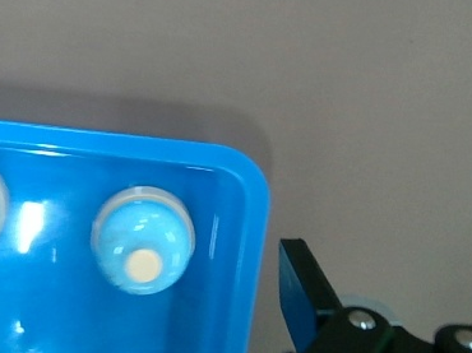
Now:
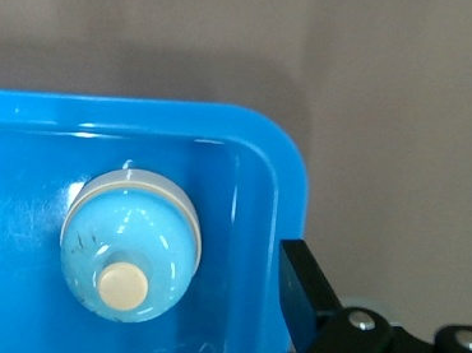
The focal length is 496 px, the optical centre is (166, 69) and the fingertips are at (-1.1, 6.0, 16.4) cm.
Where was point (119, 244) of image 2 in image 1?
[139, 237]
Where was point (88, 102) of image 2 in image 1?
[116, 137]
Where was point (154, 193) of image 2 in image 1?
[165, 203]
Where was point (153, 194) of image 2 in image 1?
[164, 204]
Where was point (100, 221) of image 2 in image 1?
[126, 221]
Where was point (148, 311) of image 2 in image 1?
[155, 286]
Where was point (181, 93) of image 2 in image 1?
[183, 134]
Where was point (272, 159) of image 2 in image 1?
[247, 184]
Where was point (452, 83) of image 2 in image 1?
[370, 138]
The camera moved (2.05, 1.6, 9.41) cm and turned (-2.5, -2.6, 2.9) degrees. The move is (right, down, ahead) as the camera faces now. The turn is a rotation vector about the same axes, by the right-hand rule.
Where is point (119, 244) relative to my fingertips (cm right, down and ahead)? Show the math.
In image 1: (139, 237)
Lens distortion: small
Corrected for the turn = (139, 237) rotated by (2.5, 2.6, -2.9) degrees = (170, 214)
Disparity in x = 170 - 119 = 51 px
Pixels from centre = 170 - 166 = 4 px
Depth = (focal length * move right - pixels from centre * move ahead) / disparity = (496 * 2.05 - 4 * 9.41) / 51 = (1016.8 - 37.64) / 51 = 979.16 / 51 = 19.2 cm
Right of the camera = (x - centre x) * depth / focal length = (119 - 166) * 19.2 / 496 = -1.8 cm
Down from the camera = (y - centre y) * depth / focal length = (244 - 69) * 19.2 / 496 = 6.8 cm
From the fingertips = (right, down, depth) - fingertips = (-1.8, 6.8, 19.2) - (-1.1, 6.0, 16.4) = (-0.7, 0.8, 2.8) cm
Between the fingers? no
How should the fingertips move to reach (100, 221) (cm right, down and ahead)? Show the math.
In image 1: (126, 221)
Lens distortion: small
Corrected for the turn = (126, 221) rotated by (2.5, 2.6, -2.9) degrees = (156, 199)
Disparity in x = 156 - 100 = 56 px
Pixels from centre = 156 - 166 = -10 px
Depth = (focal length * move right - pixels from centre * move ahead) / disparity = (496 * 2.05 - (-10) * 9.41) / 56 = (1016.8 - (-94.1)) / 56 = 1110.9 / 56 = 19.8 cm
Right of the camera = (x - centre x) * depth / focal length = (100 - 166) * 19.8 / 496 = -2.6 cm
Down from the camera = (y - centre y) * depth / focal length = (221 - 69) * 19.8 / 496 = 6.1 cm
From the fingertips = (right, down, depth) - fingertips = (-2.6, 6.1, 19.8) - (-1.1, 6.0, 16.4) = (-1.5, 0.1, 3.4) cm
Between the fingers? no
